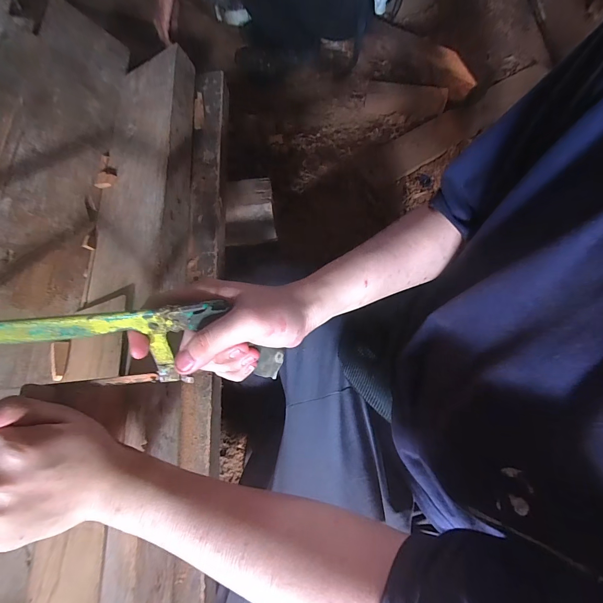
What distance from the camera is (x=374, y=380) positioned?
41.5cm

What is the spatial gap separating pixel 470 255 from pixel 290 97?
981 mm

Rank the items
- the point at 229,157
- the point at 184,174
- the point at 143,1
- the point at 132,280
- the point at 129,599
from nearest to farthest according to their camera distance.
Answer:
the point at 129,599
the point at 132,280
the point at 184,174
the point at 229,157
the point at 143,1

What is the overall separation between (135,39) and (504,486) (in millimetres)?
1623

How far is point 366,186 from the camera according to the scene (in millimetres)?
876

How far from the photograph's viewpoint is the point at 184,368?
0.241m

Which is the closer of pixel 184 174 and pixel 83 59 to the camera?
pixel 184 174

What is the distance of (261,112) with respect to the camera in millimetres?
1022

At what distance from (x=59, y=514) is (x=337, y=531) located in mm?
216

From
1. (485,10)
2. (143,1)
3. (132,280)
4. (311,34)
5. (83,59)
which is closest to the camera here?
(132,280)

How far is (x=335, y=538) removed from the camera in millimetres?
254

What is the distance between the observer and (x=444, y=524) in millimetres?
374

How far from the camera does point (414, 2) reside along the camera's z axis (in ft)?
3.452

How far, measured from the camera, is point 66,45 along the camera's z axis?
1.979 ft

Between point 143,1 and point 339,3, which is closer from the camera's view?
point 339,3

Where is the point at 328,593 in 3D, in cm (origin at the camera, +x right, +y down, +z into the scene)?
(1.9, 20.6, 22.9)

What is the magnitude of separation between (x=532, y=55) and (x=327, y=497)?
53.89 inches

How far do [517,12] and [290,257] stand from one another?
116.4 cm

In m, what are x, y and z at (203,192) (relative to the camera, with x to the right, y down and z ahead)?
(-0.163, -0.181, 0.541)

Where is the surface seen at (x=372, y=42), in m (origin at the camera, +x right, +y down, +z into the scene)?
(0.221, -0.807, 1.014)

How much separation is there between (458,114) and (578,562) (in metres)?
1.051

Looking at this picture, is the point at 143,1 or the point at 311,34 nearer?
the point at 311,34

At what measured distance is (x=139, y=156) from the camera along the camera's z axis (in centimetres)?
52.6
